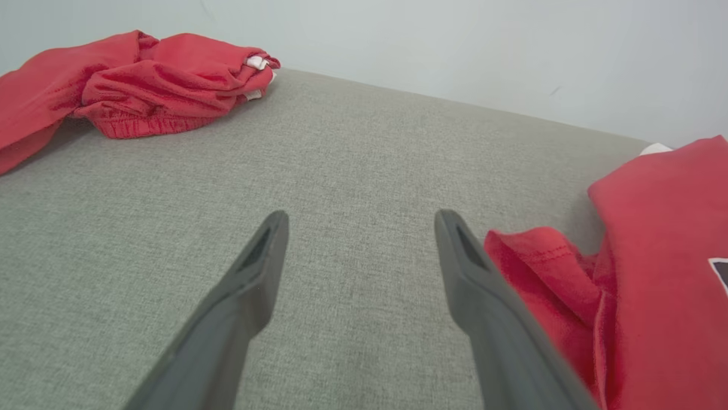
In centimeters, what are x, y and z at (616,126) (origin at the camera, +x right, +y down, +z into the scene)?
(44.3, -13.9, 63.5)

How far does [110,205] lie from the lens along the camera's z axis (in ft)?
0.714

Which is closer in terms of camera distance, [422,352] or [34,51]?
[422,352]

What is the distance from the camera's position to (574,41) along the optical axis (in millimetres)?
570

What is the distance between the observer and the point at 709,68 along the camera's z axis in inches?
22.44

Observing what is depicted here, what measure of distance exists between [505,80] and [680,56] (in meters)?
0.273

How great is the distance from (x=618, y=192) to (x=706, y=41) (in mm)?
521

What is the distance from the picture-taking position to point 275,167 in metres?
0.267

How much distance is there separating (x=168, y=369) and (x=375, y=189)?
210mm

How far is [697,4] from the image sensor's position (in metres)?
0.525

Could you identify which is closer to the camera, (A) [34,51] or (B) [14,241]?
(B) [14,241]

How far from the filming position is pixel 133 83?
257 mm

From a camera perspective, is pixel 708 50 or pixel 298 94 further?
pixel 708 50

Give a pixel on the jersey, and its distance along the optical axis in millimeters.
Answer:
[687,286], 184 millimeters

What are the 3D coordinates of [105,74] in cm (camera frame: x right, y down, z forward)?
(-18.8, -9.5, 25.8)

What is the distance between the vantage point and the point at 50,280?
17.6 cm

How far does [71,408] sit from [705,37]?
0.841 metres

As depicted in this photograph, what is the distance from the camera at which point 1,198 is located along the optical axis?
21.2 cm
